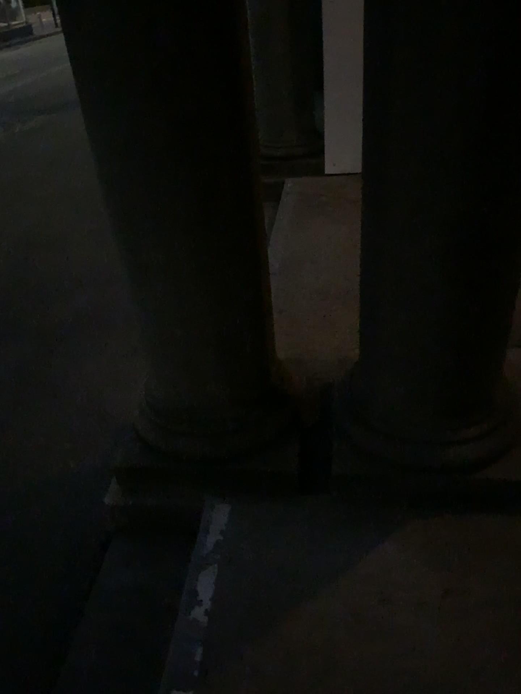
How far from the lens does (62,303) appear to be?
3385 mm

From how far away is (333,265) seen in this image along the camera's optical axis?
9.65ft

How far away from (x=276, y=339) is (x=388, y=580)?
1.16 metres

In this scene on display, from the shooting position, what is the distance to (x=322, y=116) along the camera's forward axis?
13.4 ft

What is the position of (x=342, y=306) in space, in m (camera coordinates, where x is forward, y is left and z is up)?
(2.60, -0.37, 0.15)

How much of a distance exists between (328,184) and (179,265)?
2664mm

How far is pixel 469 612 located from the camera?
139 cm

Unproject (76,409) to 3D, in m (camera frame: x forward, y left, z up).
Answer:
(2.51, 0.80, -0.30)

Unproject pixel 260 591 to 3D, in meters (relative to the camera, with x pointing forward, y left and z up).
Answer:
(1.50, 0.00, -0.66)

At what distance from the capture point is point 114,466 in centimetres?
192

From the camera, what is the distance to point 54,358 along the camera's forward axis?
114 inches

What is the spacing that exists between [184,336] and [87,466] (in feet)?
3.04

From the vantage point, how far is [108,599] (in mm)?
1701

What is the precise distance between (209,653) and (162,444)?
612 mm

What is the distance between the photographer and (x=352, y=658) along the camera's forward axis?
1.34 metres

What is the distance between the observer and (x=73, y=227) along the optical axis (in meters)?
4.43
